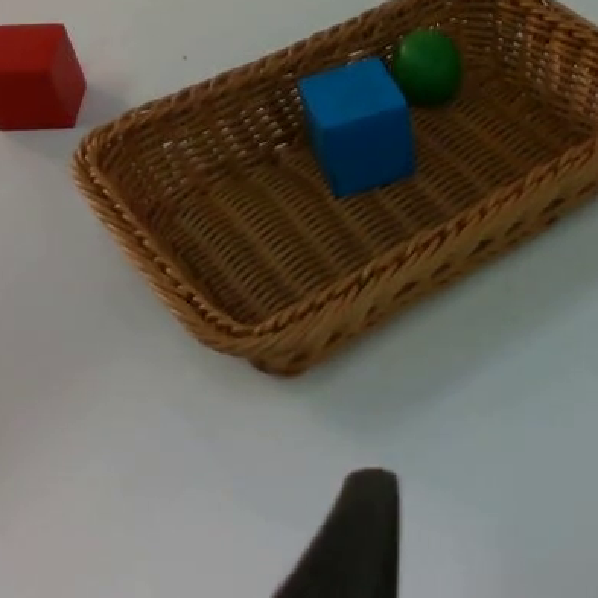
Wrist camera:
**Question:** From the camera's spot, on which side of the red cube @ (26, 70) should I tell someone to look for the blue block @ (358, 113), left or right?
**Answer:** right

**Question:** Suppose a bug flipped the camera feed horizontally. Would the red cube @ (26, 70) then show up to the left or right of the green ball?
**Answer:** right

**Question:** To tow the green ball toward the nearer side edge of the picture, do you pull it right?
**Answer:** yes

